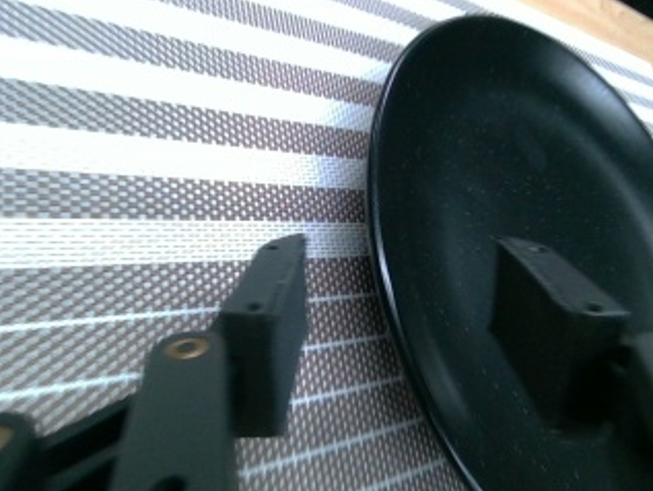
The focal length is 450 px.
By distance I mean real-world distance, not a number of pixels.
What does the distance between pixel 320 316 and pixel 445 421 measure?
1.80 inches

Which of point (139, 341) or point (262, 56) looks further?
point (262, 56)

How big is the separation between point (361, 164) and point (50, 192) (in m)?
0.088

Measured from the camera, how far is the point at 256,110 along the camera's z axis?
0.450 ft

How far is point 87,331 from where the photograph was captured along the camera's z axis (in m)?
0.099

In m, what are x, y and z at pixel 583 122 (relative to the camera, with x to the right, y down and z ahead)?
(0.123, -0.059, 0.203)

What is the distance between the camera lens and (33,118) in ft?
0.350

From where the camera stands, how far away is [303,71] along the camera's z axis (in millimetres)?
151

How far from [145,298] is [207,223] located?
24 millimetres

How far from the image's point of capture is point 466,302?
137 millimetres

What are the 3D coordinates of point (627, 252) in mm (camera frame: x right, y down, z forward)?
(144, 3, 201)

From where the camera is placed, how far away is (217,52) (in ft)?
0.448

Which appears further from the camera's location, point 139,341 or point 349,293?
point 349,293

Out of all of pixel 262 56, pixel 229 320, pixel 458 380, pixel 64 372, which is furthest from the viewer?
pixel 262 56

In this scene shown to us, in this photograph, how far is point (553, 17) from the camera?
26.7cm

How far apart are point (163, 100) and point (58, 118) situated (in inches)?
1.00

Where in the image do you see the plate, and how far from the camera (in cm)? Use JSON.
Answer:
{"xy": [544, 153], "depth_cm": 19.0}

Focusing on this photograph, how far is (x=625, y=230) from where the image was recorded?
205 millimetres
